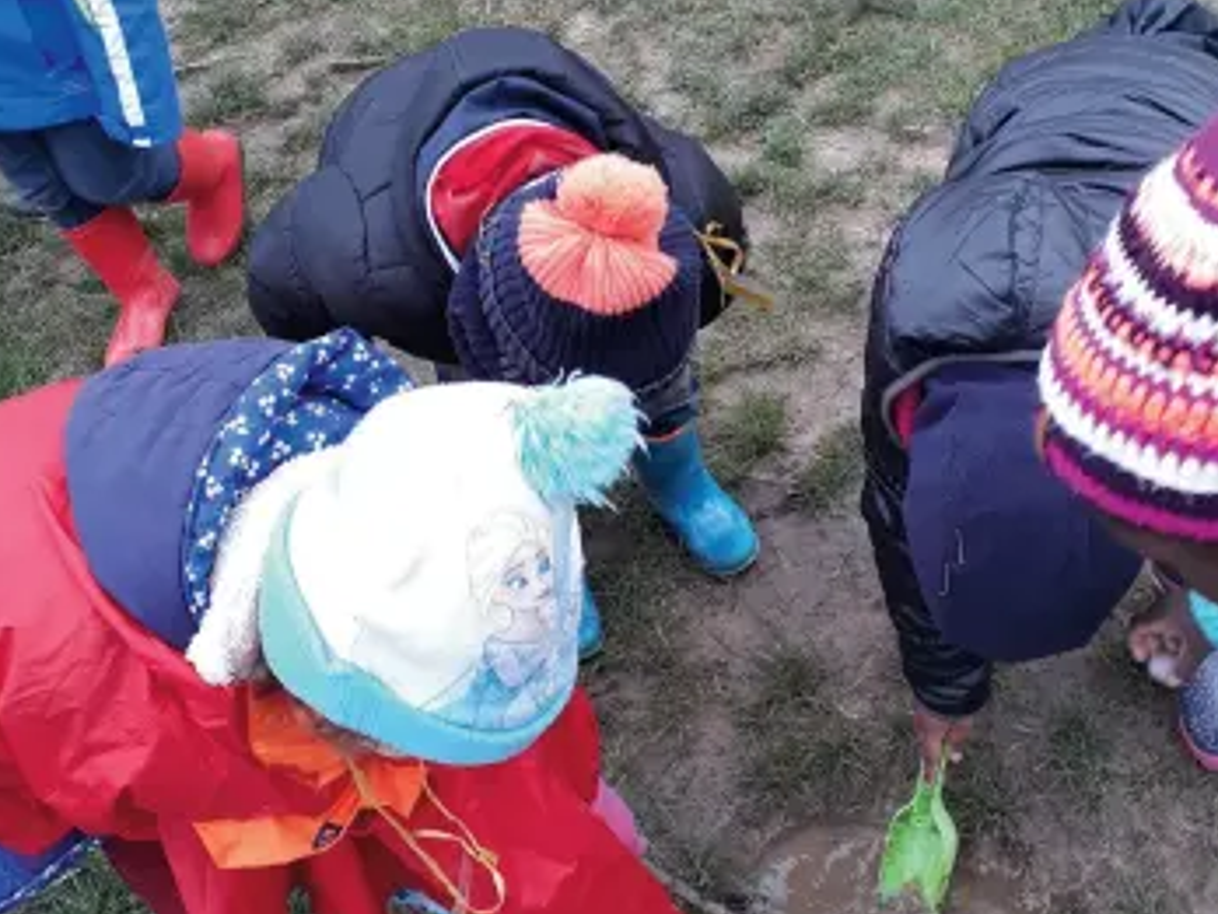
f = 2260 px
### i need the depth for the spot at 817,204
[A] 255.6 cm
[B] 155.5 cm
A

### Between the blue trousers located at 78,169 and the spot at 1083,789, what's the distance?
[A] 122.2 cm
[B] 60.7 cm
A

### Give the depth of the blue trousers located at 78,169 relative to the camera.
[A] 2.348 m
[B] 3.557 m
A

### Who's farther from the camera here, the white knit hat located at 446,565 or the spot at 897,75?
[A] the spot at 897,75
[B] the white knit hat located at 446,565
A

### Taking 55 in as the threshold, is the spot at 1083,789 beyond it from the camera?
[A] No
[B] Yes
B

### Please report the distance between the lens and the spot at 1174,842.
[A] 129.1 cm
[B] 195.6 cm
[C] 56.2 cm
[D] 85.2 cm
B

